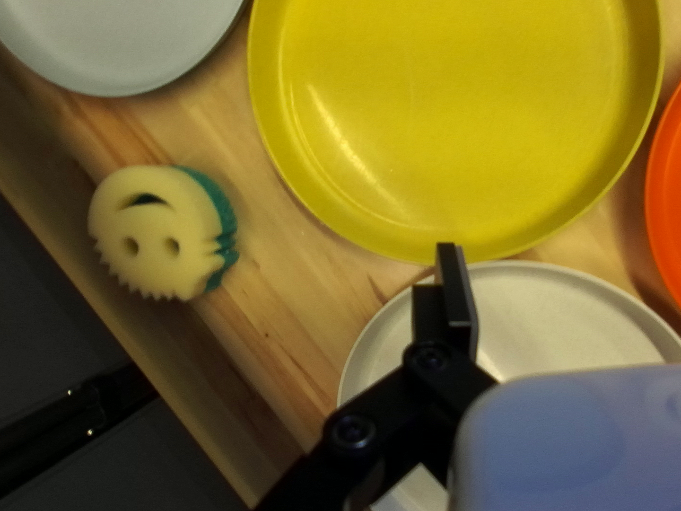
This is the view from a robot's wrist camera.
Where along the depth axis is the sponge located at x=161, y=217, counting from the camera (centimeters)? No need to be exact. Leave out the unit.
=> 36
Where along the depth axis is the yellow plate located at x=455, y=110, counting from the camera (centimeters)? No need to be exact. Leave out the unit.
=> 33
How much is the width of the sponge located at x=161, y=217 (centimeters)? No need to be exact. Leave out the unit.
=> 10
